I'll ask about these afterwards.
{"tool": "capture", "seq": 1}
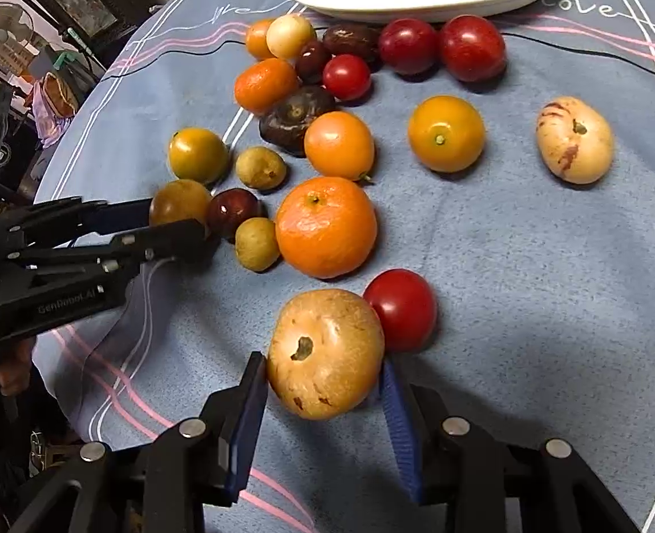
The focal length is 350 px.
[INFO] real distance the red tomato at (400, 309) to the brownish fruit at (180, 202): 13.4 centimetres
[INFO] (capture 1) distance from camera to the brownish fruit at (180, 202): 18.2 centimetres
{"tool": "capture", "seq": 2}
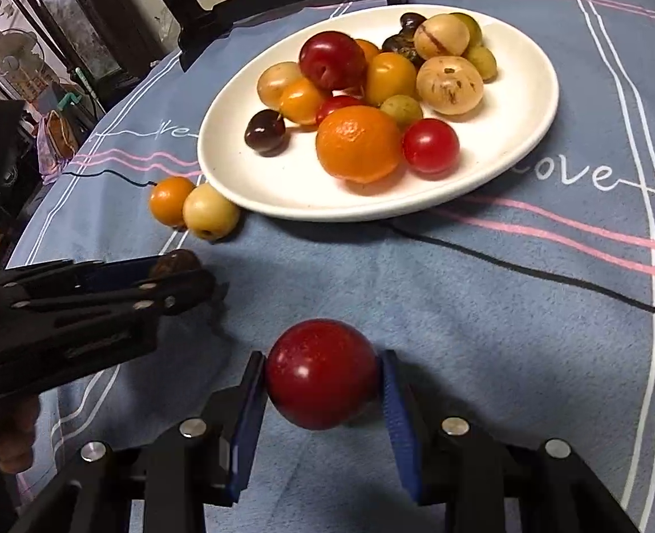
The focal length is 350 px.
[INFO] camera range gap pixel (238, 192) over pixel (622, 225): 6.3 centimetres
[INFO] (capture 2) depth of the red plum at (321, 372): 10.1 centimetres
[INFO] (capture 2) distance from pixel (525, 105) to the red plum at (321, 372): 19.1 centimetres
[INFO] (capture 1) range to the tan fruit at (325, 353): 10.5 centimetres
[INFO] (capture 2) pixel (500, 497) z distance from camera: 5.2 centimetres
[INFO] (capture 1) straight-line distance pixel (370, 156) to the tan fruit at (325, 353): 10.4 centimetres
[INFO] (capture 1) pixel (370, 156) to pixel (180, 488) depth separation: 11.3 centimetres
